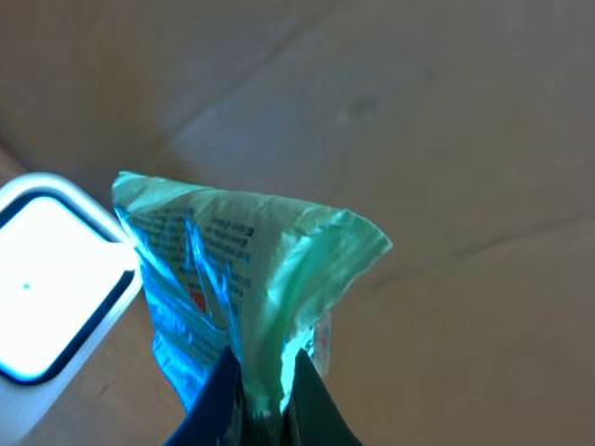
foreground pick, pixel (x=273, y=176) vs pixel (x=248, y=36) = Pixel (x=248, y=36).
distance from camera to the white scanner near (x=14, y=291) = 182 millimetres.
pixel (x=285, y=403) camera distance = 74 millimetres.
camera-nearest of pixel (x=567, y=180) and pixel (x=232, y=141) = Pixel (x=567, y=180).
